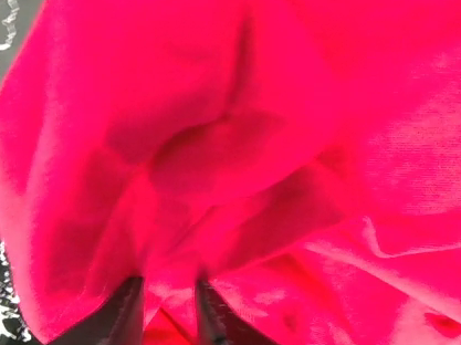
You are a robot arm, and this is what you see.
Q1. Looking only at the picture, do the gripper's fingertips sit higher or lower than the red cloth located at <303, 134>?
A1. The gripper's fingertips are lower in the picture.

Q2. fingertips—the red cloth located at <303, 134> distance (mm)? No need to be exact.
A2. 70 millimetres in a straight line.

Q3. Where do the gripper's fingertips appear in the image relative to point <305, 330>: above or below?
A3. In the image, the gripper's fingertips are above point <305, 330>.

